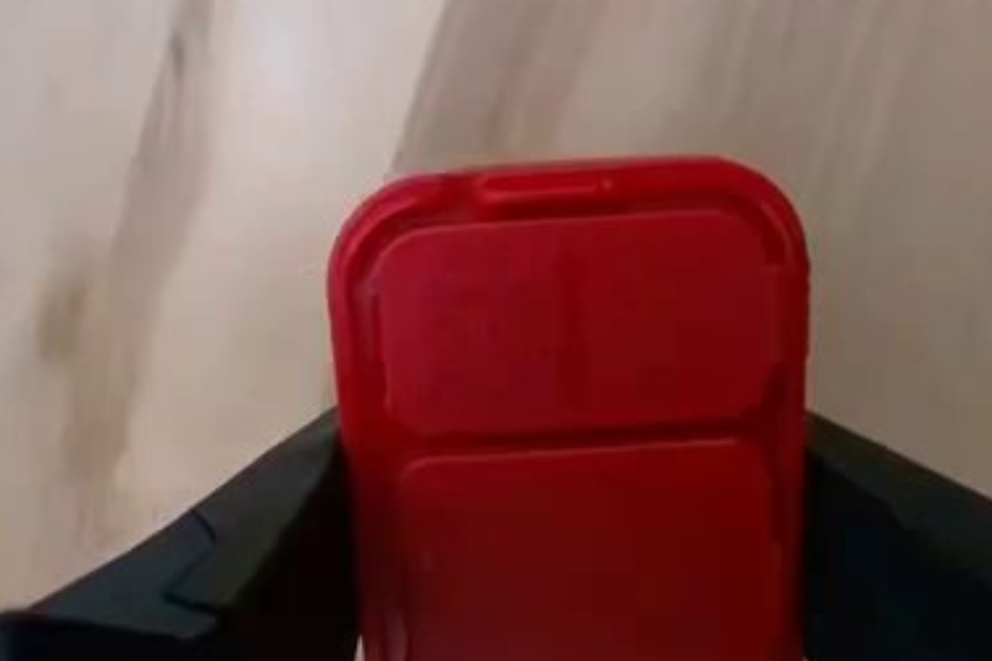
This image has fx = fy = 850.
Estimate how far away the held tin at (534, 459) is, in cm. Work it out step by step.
Physical size ≈ 4.6 cm
Endpoints: (347, 459), (801, 459)
Size in the image = 801 − 347 = 454 px
Distance = focal length × physical size / size in the image = 850 × 4.6 / 454 = 8.6 cm
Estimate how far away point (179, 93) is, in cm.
15.8
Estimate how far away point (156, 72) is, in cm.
15.7
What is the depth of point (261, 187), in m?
0.161
